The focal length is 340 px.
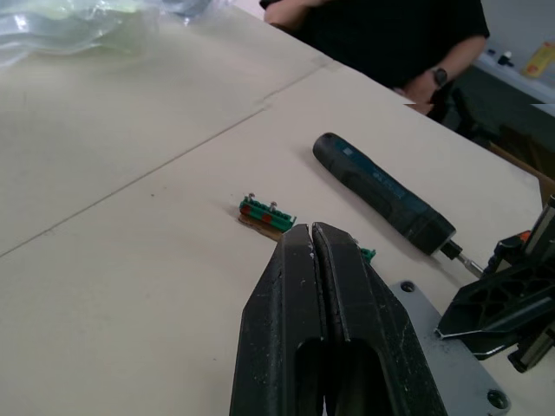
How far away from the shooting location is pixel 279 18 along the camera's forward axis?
820 millimetres

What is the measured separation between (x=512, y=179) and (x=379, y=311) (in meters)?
0.568

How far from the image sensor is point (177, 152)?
324 mm

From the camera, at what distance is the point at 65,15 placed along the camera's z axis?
36.3 cm

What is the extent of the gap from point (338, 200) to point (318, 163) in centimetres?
5.7

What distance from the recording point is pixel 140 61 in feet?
1.357

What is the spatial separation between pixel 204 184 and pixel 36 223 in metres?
0.128

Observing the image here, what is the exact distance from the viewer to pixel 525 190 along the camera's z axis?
19.82 inches

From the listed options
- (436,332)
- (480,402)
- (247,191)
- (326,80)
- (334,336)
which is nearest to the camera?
(334,336)

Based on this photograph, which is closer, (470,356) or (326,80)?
(470,356)

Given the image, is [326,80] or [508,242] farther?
[326,80]

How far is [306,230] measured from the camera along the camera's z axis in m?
0.087

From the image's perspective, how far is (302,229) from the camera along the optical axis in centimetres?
8.9

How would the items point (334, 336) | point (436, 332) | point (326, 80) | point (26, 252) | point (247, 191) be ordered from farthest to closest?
point (326, 80)
point (247, 191)
point (26, 252)
point (436, 332)
point (334, 336)

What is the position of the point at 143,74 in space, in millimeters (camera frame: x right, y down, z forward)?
(-158, -155, 398)

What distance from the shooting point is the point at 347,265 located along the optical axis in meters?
0.071

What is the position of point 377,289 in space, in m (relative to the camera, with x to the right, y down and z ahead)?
(0.020, 0.016, 0.068)

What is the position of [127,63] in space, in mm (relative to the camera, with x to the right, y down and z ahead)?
(-179, -169, 401)

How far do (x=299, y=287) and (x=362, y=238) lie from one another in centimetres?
26.4

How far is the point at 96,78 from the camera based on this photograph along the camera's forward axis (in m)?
0.362

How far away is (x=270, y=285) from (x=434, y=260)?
11.88 inches

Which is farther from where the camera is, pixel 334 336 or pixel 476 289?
pixel 476 289

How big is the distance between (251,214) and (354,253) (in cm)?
21.3
